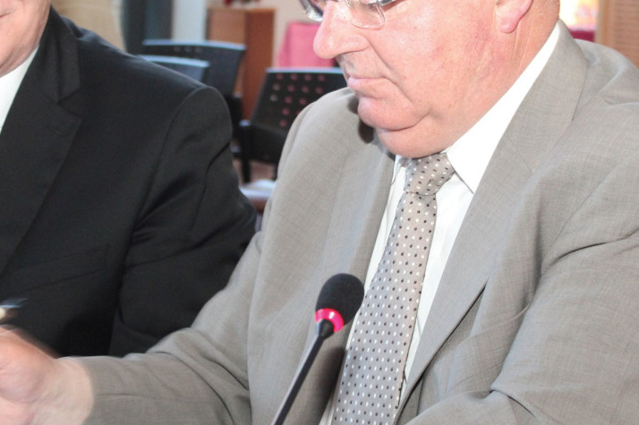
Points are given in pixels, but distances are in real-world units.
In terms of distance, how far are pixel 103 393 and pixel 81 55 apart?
71 cm

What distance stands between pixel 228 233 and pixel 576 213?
77 centimetres

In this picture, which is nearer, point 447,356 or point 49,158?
point 447,356

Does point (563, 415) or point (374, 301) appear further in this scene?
point (374, 301)

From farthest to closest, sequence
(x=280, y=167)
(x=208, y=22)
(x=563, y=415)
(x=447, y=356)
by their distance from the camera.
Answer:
(x=208, y=22) > (x=280, y=167) > (x=447, y=356) > (x=563, y=415)

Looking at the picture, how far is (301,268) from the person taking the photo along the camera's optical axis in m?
1.66

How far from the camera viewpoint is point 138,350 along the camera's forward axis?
190cm

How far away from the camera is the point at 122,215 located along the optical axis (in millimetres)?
1877

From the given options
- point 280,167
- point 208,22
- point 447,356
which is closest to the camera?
point 447,356

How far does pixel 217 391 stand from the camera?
167 cm

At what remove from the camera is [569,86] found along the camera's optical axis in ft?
4.89

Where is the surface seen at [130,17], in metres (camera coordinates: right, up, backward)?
(-1.32, 1.36, -8.65)

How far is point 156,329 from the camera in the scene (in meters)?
1.91

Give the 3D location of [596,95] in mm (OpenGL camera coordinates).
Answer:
(318, 135, -1474)

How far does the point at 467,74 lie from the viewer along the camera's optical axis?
58.8 inches

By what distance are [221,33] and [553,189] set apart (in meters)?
7.49

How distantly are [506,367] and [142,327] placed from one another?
793 millimetres

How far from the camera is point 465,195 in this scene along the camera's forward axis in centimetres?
156

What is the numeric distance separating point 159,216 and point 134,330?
0.59 feet

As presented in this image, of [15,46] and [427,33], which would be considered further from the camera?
[15,46]

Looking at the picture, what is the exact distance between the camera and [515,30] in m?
1.50

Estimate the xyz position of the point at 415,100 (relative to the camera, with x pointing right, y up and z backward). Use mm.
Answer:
(114, 134, -1509)

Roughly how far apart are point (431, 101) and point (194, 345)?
0.48 m
